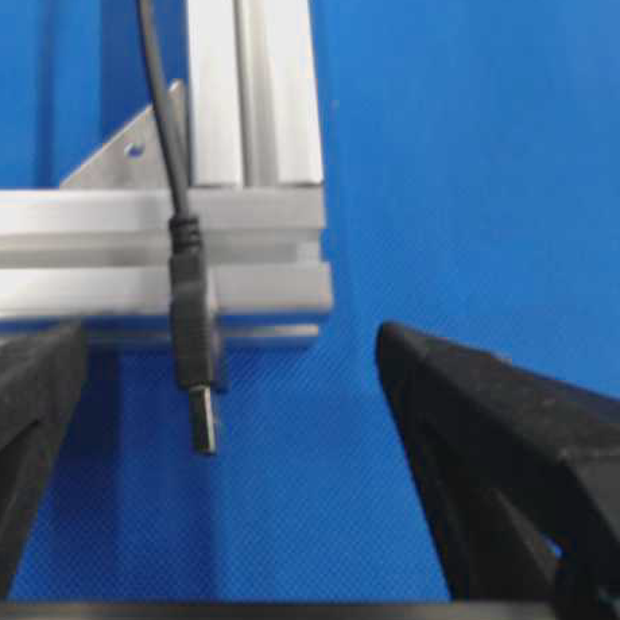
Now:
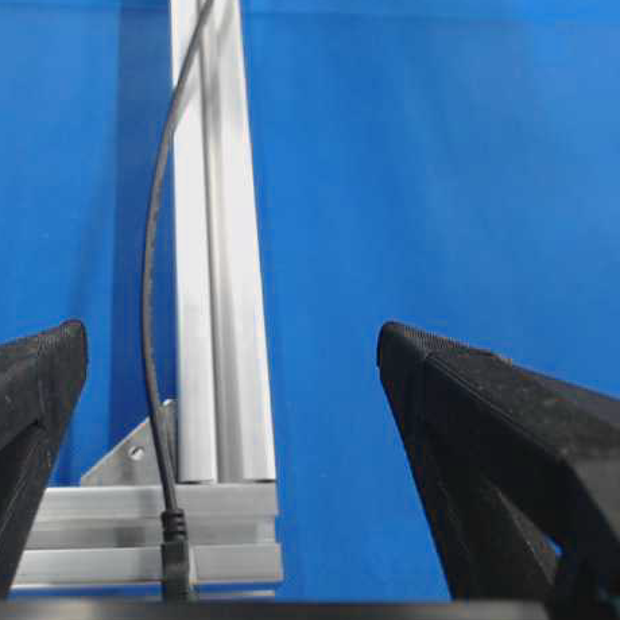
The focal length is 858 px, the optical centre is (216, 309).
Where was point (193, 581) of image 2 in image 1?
[212, 306]
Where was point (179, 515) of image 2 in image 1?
[193, 222]
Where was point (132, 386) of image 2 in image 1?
[130, 77]
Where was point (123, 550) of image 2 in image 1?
[118, 269]
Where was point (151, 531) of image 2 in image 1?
[156, 245]
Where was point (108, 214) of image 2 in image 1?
out of view
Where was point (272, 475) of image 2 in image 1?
[318, 177]
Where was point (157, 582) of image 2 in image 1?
[164, 309]
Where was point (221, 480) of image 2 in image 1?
[249, 184]
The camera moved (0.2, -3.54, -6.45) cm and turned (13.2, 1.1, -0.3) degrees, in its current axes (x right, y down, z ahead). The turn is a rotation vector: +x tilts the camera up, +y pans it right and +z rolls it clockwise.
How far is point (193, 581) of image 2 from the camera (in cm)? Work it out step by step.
In image 1: (212, 306)
Lens distortion: small
Without the rotation = (212, 306) rotated by (-13.2, -1.1, 0.3) degrees = (195, 507)
Shift in y = 507 - 581 = -74 px
Pixels from centre = 507 - 309 = 198 px
Depth = (focal length × move down - pixels from centre × move ahead) / shift = (858 × (-3.54) - 198 × (-6.45)) / (-74) = (-3037.32 - (-1277.1)) / (-74) = -1760.22 / (-74) = 23.8 cm
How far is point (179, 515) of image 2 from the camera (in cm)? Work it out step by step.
In image 1: (193, 222)
Lens distortion: small
Without the rotation = (193, 222) rotated by (-13.2, -1.1, 0.3) degrees = (176, 420)
Shift in y = 420 - 515 = -95 px
Pixels from centre = 420 - 309 = 111 px
Depth = (focal length × move down - pixels from centre × move ahead) / shift = (858 × (-3.54) - 111 × (-6.45)) / (-95) = (-3037.32 - (-715.95)) / (-95) = -2321.37 / (-95) = 24.4 cm
